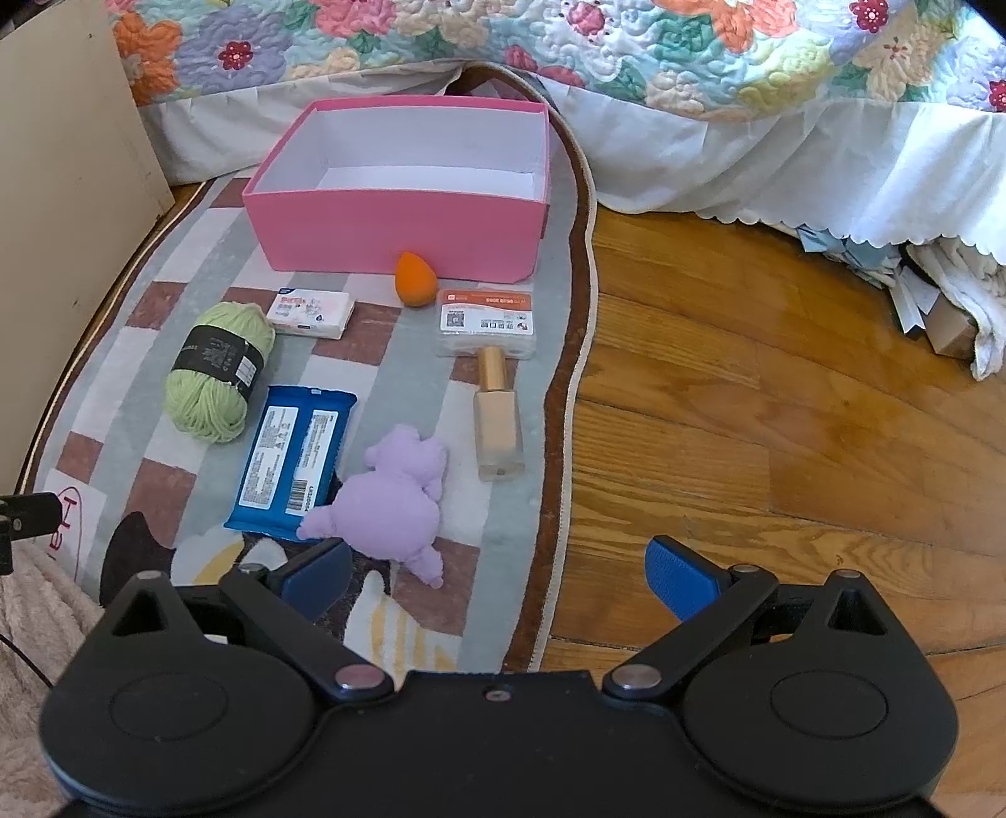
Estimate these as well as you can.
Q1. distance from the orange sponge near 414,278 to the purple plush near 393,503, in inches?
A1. 7.8

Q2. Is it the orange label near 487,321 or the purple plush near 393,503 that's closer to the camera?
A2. purple plush

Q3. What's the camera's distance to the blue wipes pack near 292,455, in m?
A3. 0.342

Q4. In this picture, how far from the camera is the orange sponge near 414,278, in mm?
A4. 392

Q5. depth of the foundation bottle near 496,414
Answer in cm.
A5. 36.7

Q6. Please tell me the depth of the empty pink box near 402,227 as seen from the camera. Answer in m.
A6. 0.353

